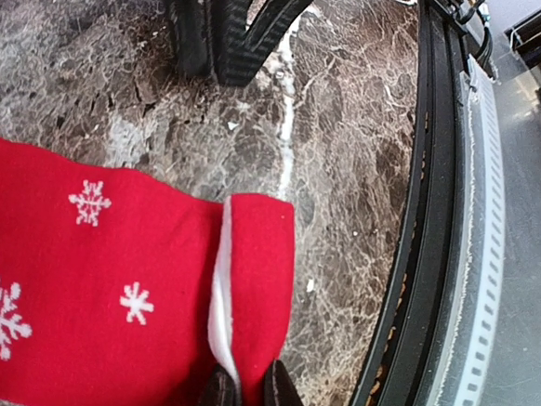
L/R of the soft red knit sock w.r.t. gripper: left
Vertical direction from the gripper's centerline to the soft red knit sock in wrist view: up
